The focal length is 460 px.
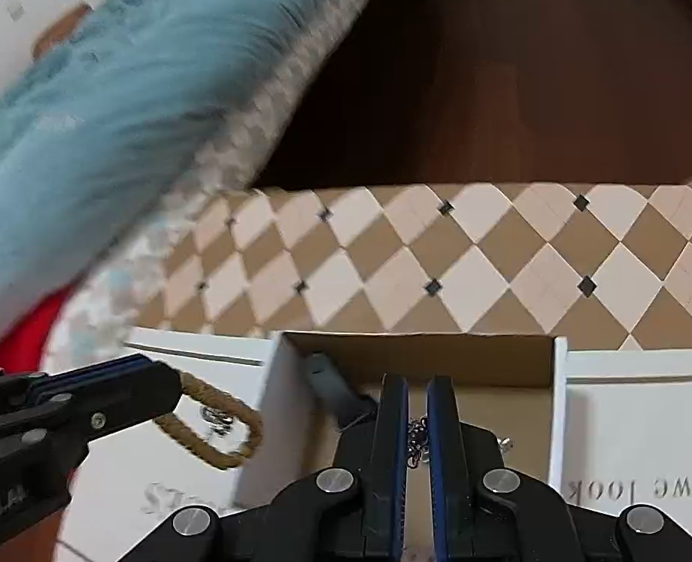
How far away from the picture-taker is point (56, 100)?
2.701 ft

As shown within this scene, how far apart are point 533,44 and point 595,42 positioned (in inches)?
8.37

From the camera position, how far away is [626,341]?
278mm

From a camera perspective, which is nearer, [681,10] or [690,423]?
[690,423]

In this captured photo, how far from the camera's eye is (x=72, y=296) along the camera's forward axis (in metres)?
0.49

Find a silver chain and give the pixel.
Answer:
[417,439]

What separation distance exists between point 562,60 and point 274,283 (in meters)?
1.26

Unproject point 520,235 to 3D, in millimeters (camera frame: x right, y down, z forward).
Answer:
(142, -37, 361)

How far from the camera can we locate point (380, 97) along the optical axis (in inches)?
54.70

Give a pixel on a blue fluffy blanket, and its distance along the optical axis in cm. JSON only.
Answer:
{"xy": [134, 97], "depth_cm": 50.8}

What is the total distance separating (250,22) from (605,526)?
2.426 feet

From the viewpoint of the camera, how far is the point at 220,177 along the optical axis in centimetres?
61.1

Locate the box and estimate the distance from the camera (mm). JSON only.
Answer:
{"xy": [420, 341], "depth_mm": 270}

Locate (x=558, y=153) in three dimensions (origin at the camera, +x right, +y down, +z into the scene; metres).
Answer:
(0.504, -0.310, 1.002)

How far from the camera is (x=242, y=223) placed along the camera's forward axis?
19.69 inches

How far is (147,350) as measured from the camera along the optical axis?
17.61 inches

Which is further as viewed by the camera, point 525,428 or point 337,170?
point 337,170

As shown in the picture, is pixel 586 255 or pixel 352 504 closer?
pixel 352 504

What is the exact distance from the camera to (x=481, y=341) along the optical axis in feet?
0.83

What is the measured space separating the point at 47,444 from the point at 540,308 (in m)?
0.31
